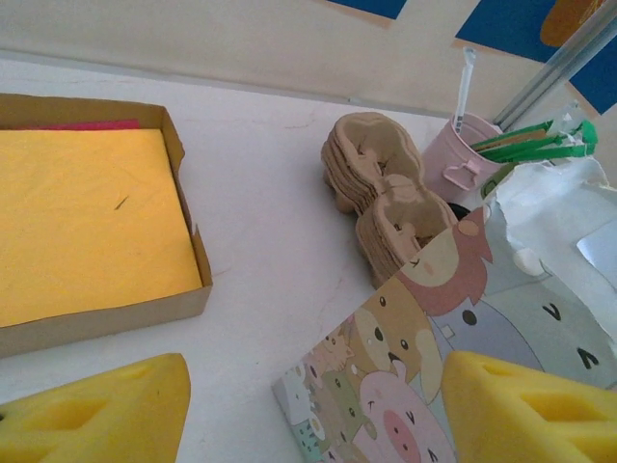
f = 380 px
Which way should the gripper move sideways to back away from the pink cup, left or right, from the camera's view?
left
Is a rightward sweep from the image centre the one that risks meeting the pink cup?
yes
